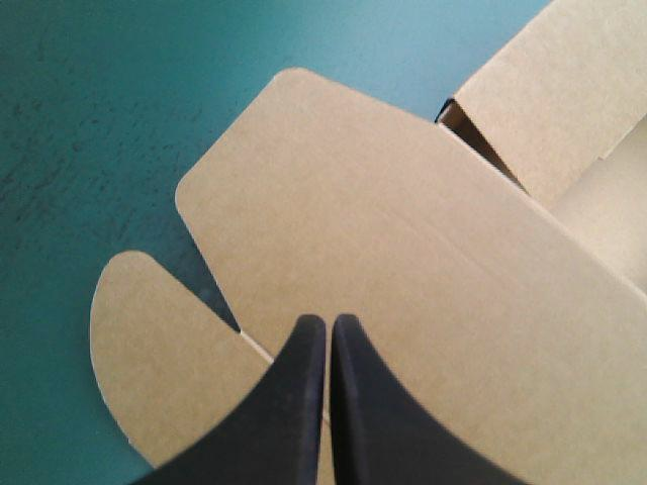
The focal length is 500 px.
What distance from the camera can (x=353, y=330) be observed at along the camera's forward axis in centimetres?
11.0

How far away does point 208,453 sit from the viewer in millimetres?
66

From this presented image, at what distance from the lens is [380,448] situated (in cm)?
6.8

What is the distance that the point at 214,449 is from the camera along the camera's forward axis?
0.221 feet

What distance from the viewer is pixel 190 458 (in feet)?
0.213

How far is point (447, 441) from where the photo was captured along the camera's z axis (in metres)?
0.072

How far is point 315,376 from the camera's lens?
0.091 meters

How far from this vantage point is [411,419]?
77 millimetres
